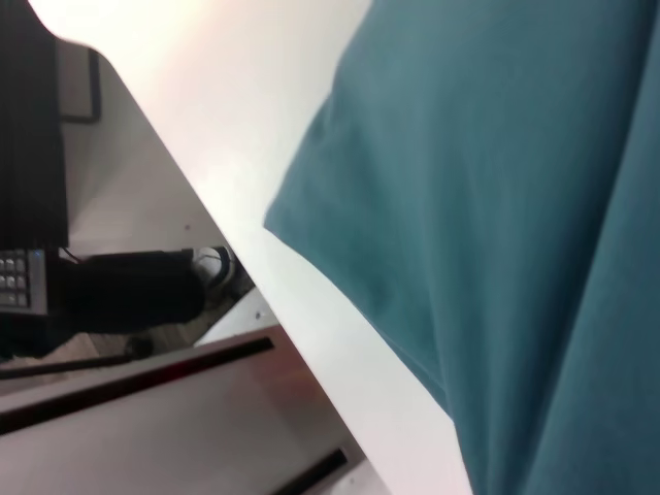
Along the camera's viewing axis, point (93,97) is 631 millimeters out.
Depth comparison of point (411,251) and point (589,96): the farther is point (411,251).
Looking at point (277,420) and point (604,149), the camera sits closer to point (604,149).
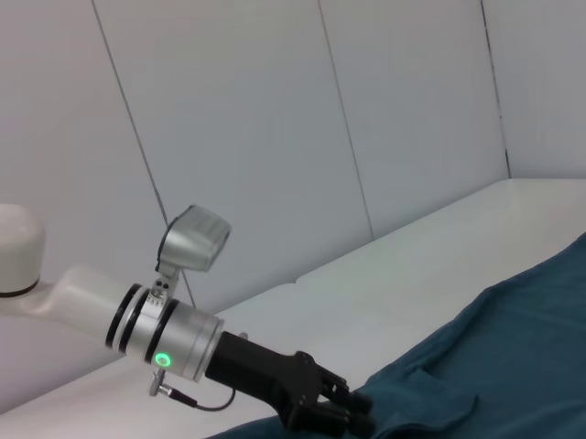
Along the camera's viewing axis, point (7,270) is 445 millimeters out.
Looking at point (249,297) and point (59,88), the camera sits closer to point (59,88).
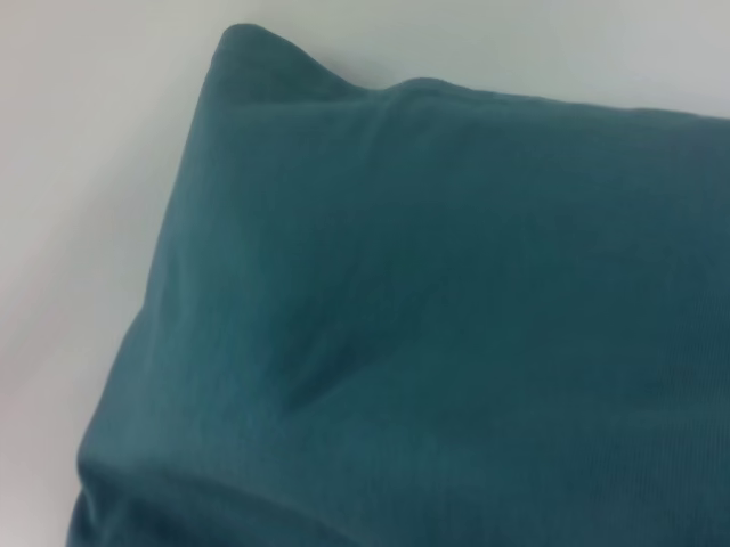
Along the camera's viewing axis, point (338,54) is 310 millimeters out.
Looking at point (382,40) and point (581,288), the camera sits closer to point (581,288).
